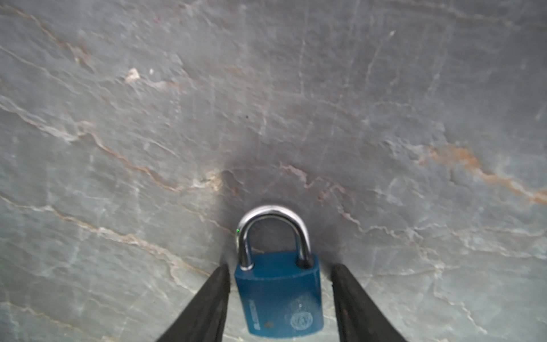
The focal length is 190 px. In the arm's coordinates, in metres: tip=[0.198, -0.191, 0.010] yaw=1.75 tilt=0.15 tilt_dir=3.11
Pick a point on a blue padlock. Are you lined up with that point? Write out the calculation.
Blue padlock: at (278, 282)
Where the gripper would land: (275, 279)
Gap right in the picture ≈ 0.001 m
Gap up in the picture ≈ 0.006 m
Picture right, in the arm's axes = (cos(yaw), sin(yaw)) = (cos(1.75), sin(1.75)) = (-0.178, 0.984)
Picture up, in the arm's axes = (-sin(yaw), cos(yaw)) = (-0.984, -0.178)
Move = gap right * picture right + gap up * picture up = 0.001 * (-0.178, 0.984) + 0.006 * (-0.984, -0.178) = (-0.006, 0.000) m
Target = tip + move = (0.198, -0.191) + (-0.006, 0.000) = (0.192, -0.191) m
Distance to move = sqrt((-0.006)^2 + 0.000^2) = 0.006 m
Lined up (within 0.02 m)? 0.006 < 0.02, so yes
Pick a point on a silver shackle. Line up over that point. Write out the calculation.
Silver shackle: at (266, 211)
Where the gripper would land: (275, 279)
Gap right in the picture ≈ -0.004 m
Gap up in the picture ≈ 0.033 m
Picture right, in the arm's axes = (cos(yaw), sin(yaw)) = (cos(1.75), sin(1.75)) = (-0.178, 0.984)
Picture up, in the arm's axes = (-sin(yaw), cos(yaw)) = (-0.984, -0.178)
Move = gap right * picture right + gap up * picture up = -0.004 * (-0.178, 0.984) + 0.033 * (-0.984, -0.178) = (-0.032, -0.010) m
Target = tip + move = (0.198, -0.191) + (-0.032, -0.010) = (0.166, -0.201) m
Distance to move = sqrt((-0.032)^2 + (-0.010)^2) = 0.034 m
Lined up before moving (within 0.02 m)? 0.034 >= 0.02, so no
